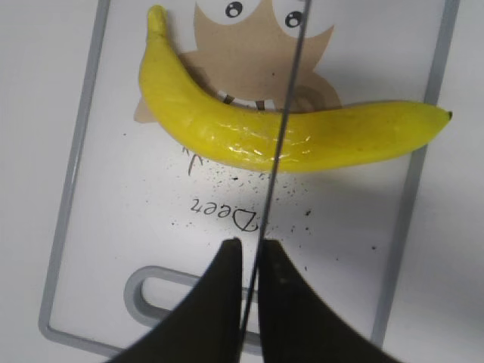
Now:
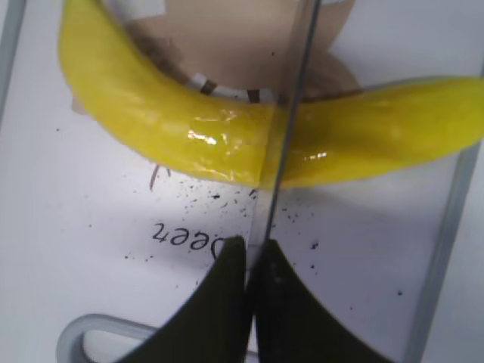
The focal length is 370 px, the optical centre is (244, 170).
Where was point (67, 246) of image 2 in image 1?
[131, 216]
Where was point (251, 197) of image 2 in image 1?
[260, 178]
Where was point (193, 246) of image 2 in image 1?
[219, 215]
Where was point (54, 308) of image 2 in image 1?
[122, 261]
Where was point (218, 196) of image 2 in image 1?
[237, 178]
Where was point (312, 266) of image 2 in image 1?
[307, 228]
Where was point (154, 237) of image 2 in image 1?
[192, 209]
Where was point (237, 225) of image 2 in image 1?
[251, 199]
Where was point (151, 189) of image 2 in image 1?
[189, 174]
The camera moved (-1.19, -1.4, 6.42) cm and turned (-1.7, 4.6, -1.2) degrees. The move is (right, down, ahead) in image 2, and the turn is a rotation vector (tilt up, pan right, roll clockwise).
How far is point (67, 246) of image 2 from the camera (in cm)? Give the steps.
Match in image 1: (131, 216)
Lens distortion: small
Without the rotation = (131, 216) rotated by (1.7, -4.6, 1.2) degrees = (97, 203)
Disparity in y = 203 - 246 = -43 px
Pixels from centre = 203 - 170 = 33 px
Depth = (focal length · move down - pixels from centre · move ahead) / disparity = (370 · (-1.4) - 33 · 6.42) / (-43) = (-518 - 211.86) / (-43) = -729.86 / (-43) = 17.0 cm
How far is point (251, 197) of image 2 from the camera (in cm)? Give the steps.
Match in image 1: (260, 178)
Lens distortion: small
Without the rotation = (260, 178) rotated by (1.7, -4.6, 1.2) degrees = (230, 167)
Disparity in y = 167 - 197 = -30 px
Pixels from centre = 167 - 170 = -3 px
Depth = (focal length · move down - pixels from centre · move ahead) / disparity = (370 · (-1.4) - (-3) · 6.42) / (-30) = (-518 - (-19.26)) / (-30) = -498.74 / (-30) = 16.6 cm
